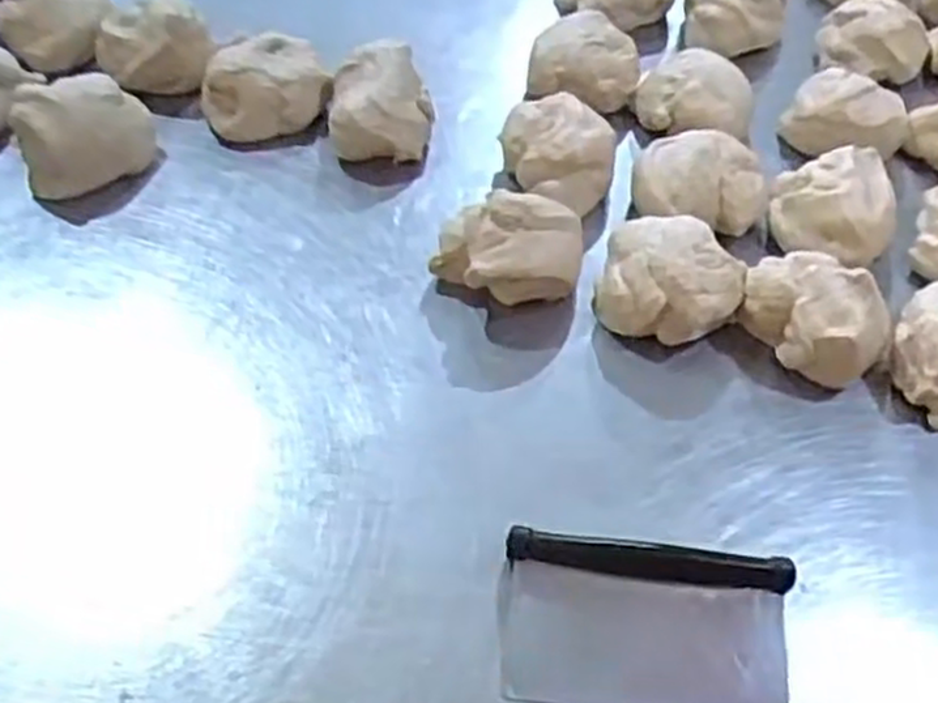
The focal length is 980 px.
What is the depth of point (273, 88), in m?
0.78
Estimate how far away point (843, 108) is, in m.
0.82
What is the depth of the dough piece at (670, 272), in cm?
69.8
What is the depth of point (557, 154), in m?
0.76
